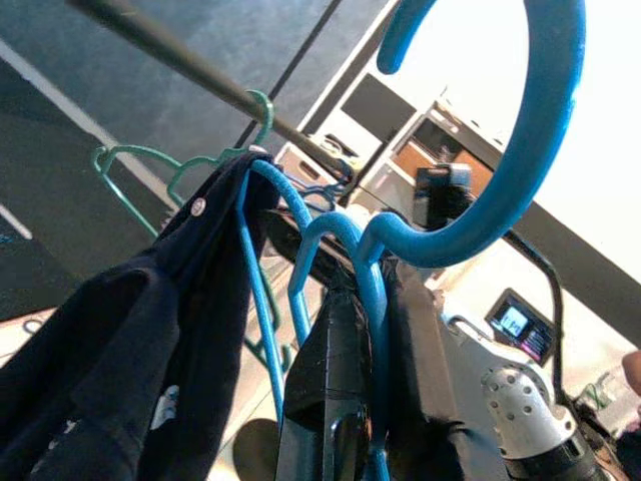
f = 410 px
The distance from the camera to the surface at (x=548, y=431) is ten inches.
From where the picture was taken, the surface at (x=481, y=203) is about three inches away.
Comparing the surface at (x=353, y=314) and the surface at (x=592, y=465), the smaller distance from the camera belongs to the surface at (x=353, y=314).
